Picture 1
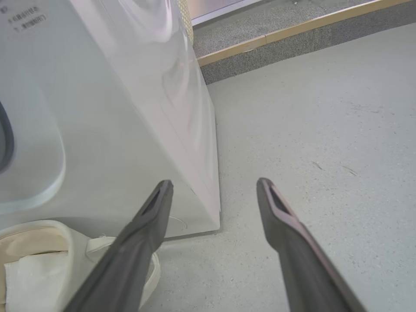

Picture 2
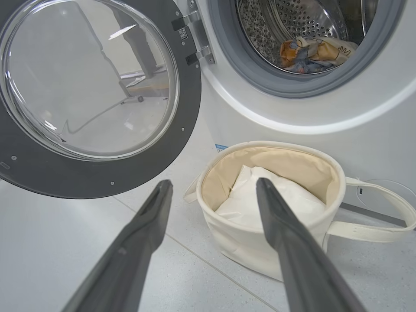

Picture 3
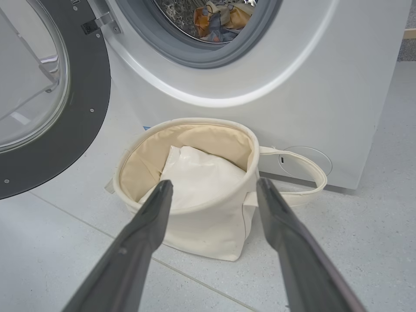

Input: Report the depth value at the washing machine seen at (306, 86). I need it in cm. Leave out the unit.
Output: 34.5
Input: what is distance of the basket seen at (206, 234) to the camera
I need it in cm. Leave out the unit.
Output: 40.2
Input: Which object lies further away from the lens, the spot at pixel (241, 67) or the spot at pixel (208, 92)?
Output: spot at pixel (208, 92)
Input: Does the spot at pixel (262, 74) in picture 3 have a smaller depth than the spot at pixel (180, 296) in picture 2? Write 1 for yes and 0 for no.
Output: 1
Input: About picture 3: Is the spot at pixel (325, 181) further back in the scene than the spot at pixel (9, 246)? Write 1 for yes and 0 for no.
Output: 0
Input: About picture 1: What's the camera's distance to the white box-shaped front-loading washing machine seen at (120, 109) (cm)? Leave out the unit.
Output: 21.9
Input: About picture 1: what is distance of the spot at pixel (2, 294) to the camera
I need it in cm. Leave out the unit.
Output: 42.8
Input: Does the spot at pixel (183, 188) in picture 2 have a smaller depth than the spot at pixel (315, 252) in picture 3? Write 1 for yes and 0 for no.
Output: 0
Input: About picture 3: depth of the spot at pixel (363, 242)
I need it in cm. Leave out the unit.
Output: 41.2
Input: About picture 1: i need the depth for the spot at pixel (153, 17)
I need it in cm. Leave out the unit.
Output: 33.0
